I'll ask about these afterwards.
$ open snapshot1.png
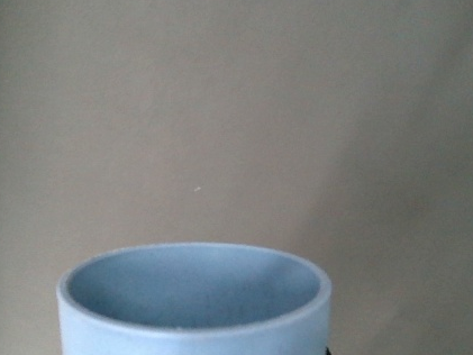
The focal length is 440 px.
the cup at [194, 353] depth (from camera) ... 3.4 inches
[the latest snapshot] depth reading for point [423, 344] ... 26.7 inches
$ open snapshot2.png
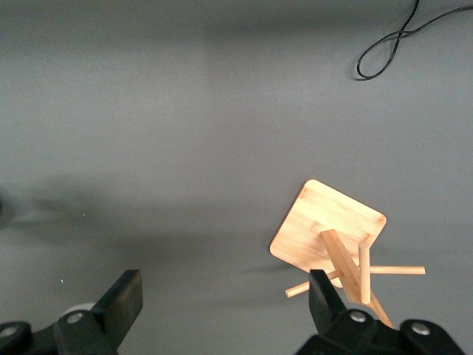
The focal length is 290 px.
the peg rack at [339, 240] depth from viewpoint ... 18.8 inches
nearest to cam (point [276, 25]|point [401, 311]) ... point [276, 25]
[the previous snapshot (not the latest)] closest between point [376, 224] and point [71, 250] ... point [376, 224]
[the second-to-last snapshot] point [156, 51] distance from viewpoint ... 19.9 inches
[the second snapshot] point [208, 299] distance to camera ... 22.8 inches
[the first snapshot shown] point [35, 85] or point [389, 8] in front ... point [389, 8]
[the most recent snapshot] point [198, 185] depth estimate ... 21.2 inches
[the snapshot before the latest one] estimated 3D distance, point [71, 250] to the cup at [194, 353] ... 26.7 inches
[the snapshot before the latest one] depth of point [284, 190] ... 22.6 inches
